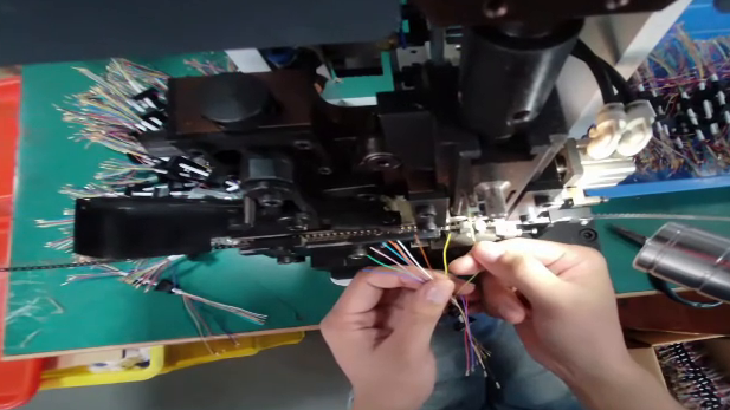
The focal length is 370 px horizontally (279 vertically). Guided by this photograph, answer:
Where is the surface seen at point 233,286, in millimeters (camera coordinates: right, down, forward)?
(-115, 98, 349)

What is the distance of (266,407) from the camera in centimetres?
93.2

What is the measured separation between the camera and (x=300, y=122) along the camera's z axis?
0.144 m

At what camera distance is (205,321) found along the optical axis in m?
0.342

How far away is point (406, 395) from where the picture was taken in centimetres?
20.1

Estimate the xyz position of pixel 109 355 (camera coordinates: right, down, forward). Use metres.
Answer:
(-0.332, 0.267, 0.525)

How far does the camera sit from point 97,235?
0.750 ft

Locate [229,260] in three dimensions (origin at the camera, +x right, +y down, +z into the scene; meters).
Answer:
(-0.121, 0.070, 0.367)

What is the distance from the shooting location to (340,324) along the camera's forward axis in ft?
0.726

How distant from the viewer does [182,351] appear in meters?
0.583

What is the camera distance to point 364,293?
22.0cm

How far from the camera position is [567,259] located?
0.669ft
